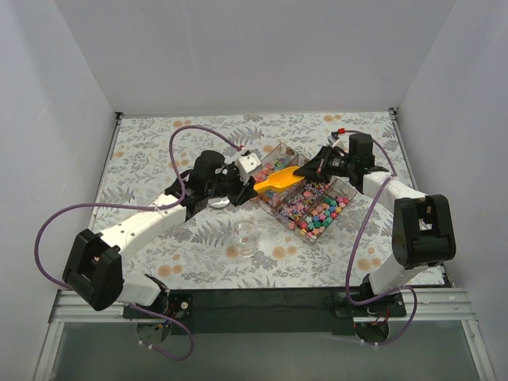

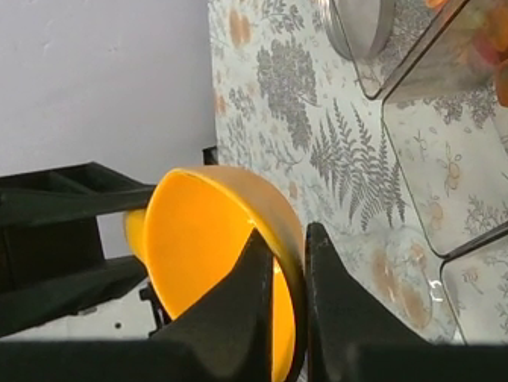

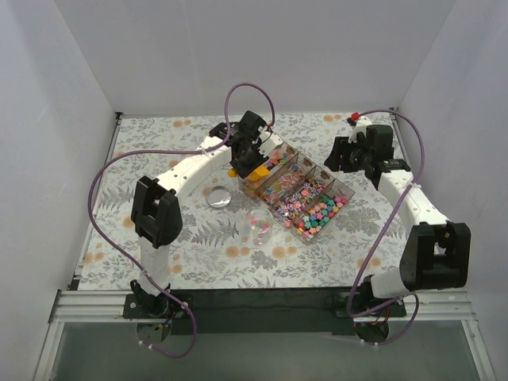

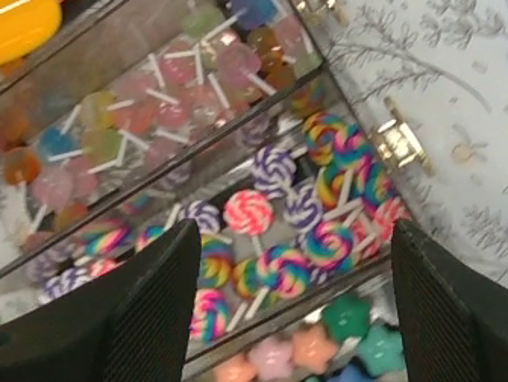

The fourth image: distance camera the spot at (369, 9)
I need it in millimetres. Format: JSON {"answer_mm": 292}
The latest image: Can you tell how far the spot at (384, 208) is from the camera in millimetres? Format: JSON {"answer_mm": 270}
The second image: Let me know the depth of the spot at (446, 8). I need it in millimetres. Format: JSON {"answer_mm": 212}
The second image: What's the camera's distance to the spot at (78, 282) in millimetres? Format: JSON {"answer_mm": 279}
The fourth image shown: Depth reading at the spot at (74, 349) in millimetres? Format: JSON {"answer_mm": 74}
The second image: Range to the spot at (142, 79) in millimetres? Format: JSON {"answer_mm": 844}
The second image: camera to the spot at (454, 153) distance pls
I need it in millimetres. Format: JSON {"answer_mm": 328}
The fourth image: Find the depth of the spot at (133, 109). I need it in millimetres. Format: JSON {"answer_mm": 329}
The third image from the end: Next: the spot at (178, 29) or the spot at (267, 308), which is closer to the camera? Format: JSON {"answer": "spot at (267, 308)"}
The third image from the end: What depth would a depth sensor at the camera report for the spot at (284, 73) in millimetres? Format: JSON {"answer_mm": 557}
